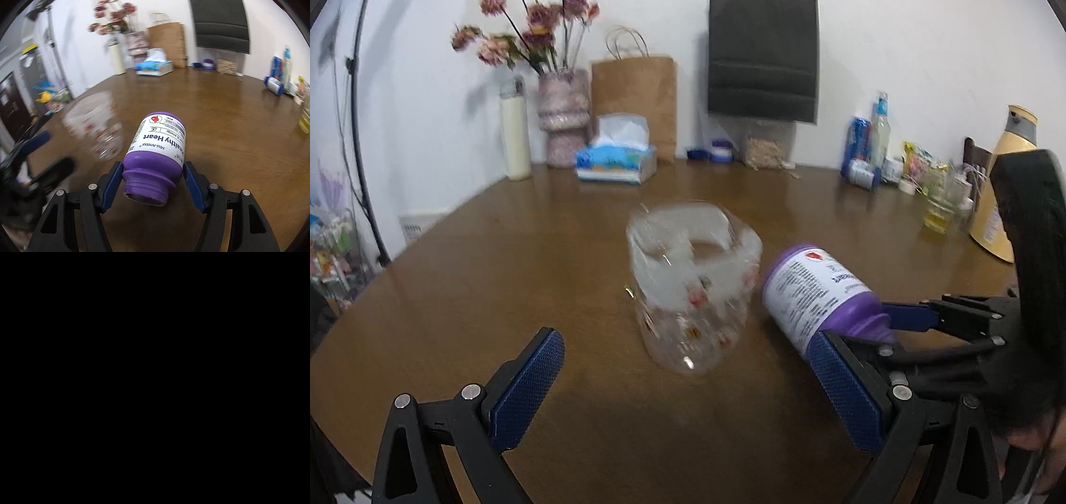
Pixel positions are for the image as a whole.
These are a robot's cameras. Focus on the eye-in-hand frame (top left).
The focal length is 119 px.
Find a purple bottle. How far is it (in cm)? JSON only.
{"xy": [157, 153], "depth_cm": 9.9}
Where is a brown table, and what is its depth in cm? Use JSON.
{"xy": [232, 135], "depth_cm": 17.6}
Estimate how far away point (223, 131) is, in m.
0.188
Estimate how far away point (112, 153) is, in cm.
17.5
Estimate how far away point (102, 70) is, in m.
0.910
